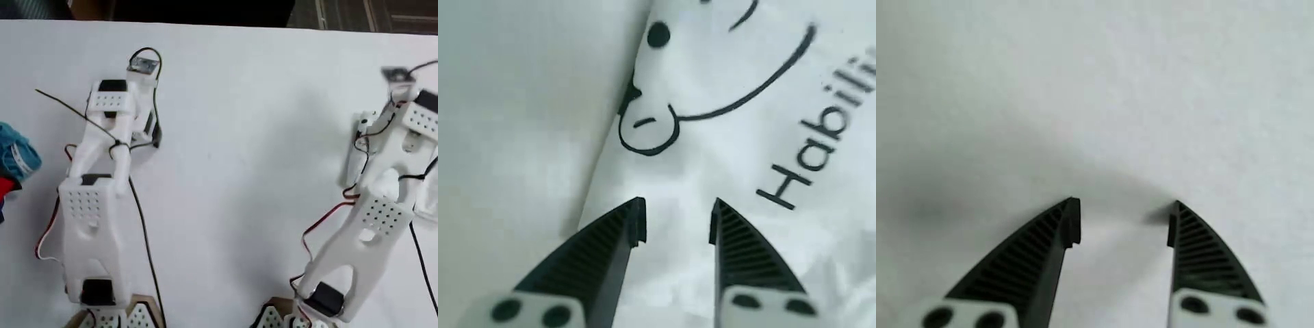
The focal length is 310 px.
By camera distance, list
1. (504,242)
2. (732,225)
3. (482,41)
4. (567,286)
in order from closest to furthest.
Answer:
(567,286) → (732,225) → (482,41) → (504,242)

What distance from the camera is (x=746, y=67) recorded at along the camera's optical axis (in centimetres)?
14.4

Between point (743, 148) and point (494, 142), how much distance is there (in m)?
0.12

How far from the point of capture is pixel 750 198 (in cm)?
16.8

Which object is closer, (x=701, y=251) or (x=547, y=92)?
(x=547, y=92)

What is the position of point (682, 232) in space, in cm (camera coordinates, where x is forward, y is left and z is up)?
(17.4, -1.6, -4.1)

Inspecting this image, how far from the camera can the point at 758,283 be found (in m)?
0.08

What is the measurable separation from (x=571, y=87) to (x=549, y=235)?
83 mm

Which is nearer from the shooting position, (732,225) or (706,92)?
(732,225)

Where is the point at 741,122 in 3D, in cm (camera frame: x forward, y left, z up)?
(15.3, -4.3, 1.8)

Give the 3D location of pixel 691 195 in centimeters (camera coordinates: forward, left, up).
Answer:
(16.7, -2.1, -1.9)

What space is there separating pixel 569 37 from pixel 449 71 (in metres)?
0.06

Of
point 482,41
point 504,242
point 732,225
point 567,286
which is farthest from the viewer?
point 504,242

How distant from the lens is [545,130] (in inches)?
5.89

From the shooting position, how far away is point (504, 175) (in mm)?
158

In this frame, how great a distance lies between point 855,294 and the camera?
0.599 ft

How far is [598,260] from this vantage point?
0.10m

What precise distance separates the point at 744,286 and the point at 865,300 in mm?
151

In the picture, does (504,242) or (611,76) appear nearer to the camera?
(611,76)

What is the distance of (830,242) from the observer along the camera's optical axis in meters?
0.18

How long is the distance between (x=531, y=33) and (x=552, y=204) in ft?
0.28

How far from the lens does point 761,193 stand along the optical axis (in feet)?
0.55

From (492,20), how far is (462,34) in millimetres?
15
